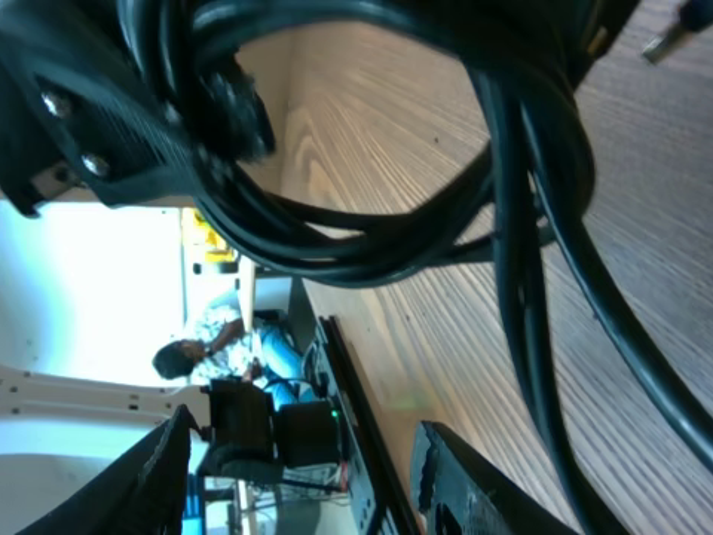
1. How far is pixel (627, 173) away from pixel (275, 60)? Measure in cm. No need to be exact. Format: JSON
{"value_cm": 69}
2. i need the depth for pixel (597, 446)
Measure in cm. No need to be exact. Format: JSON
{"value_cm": 22}
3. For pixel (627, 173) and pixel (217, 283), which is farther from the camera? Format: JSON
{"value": "pixel (217, 283)"}
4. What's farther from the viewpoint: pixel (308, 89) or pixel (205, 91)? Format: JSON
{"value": "pixel (308, 89)"}
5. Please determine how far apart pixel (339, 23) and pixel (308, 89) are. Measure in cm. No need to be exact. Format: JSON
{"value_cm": 15}
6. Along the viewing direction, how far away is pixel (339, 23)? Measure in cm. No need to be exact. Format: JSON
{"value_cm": 54}
